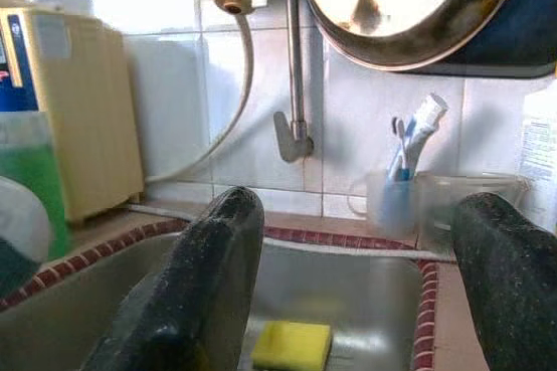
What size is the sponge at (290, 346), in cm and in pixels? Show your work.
True size ≈ 9.7 cm
Opposite edges: (258, 342), (328, 351)
Size in pixels = √((328 - 258)² + (351 - 342)²) = 71 px
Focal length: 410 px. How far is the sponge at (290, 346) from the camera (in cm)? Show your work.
Distance from the camera = focal length · true size / size in pixels = 410 · 9.7 / 71 = 56.0 cm
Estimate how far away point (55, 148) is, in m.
0.513
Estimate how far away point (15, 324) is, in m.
0.409
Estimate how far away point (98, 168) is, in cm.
58.1
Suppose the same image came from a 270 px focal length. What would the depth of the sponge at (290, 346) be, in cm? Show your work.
Distance from the camera = focal length · true size / size in pixels = 270 · 9.7 / 71 = 36.9 cm
